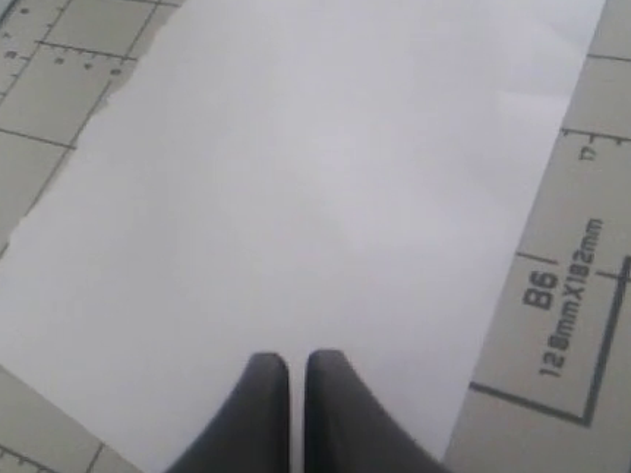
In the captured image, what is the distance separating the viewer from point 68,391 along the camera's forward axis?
146 millimetres

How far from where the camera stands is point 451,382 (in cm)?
12.9

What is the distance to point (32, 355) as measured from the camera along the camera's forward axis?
152mm

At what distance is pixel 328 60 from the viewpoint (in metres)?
0.174

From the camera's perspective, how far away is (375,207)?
0.495 ft

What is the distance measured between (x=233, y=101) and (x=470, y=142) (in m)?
0.059

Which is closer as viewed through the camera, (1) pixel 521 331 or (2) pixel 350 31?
(1) pixel 521 331

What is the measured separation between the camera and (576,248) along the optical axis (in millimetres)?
136

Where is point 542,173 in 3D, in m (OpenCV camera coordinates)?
(0.046, -0.013, 0.145)

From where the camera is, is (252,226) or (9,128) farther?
(9,128)

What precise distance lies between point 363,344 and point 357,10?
3.51 inches

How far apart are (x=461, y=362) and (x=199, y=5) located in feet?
0.405

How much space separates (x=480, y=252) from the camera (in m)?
0.140

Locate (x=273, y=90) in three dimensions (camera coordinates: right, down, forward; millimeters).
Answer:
(-10, -36, 174)

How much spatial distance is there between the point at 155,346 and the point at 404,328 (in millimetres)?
52

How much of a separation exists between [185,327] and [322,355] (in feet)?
0.135

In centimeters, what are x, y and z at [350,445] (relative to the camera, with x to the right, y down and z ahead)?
(0.4, 2.5, 8.4)

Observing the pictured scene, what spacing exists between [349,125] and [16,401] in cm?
9.5

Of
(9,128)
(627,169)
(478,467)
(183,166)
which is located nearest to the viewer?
(478,467)

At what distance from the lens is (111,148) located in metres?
0.177

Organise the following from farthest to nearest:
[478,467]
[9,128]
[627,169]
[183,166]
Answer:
[9,128]
[183,166]
[627,169]
[478,467]

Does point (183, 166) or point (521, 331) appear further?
point (183, 166)

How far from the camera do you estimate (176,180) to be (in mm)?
167
